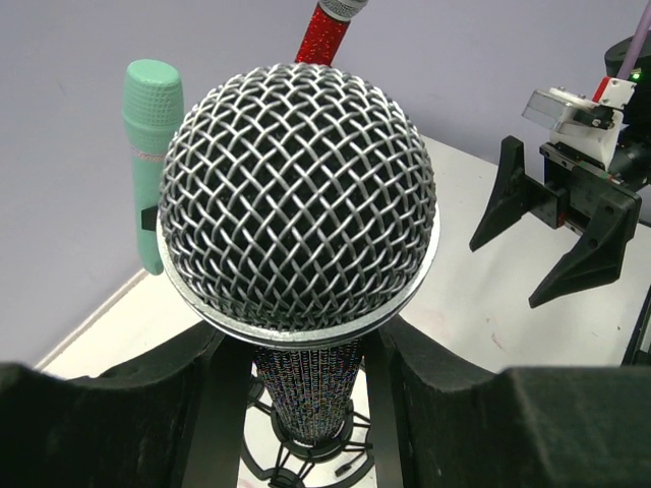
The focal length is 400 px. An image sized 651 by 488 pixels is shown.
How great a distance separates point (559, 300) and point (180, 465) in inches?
26.77

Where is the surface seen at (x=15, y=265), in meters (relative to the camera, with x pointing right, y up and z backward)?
(-0.426, -0.023, -0.537)

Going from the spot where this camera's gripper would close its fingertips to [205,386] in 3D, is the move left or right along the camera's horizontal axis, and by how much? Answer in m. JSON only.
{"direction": "left", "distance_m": 0.020}

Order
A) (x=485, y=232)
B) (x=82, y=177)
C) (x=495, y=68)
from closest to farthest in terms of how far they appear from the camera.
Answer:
(x=485, y=232), (x=82, y=177), (x=495, y=68)

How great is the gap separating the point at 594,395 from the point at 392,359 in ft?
0.180

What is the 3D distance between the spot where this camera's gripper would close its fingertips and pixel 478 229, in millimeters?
329

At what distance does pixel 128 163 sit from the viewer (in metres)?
0.607

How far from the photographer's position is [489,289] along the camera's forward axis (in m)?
0.645

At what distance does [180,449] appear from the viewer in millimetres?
73

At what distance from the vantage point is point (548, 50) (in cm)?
63.7

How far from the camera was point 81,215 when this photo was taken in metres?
0.583

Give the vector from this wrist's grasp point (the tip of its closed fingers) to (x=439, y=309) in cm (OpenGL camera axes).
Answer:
(18.4, -7.8, -48.2)

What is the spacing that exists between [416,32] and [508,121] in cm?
24.4

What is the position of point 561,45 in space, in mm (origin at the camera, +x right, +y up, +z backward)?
(369, 321, -621)

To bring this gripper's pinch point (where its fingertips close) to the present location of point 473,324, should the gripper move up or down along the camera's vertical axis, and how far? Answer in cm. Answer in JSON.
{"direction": "down", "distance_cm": 9.9}

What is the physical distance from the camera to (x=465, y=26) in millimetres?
687

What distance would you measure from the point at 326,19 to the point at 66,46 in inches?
12.37

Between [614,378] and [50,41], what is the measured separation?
59.5 cm

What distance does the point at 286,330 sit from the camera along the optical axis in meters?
0.082

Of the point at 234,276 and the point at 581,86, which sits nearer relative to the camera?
the point at 234,276

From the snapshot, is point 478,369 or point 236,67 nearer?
point 478,369

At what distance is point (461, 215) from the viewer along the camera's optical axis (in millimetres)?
733

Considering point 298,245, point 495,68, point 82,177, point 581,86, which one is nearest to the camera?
point 298,245

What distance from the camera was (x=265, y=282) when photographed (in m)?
0.073

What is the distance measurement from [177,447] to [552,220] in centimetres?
42.8

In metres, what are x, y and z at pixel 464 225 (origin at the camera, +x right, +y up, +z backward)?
(0.246, 0.043, -0.719)

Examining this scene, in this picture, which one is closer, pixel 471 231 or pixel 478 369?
pixel 478 369
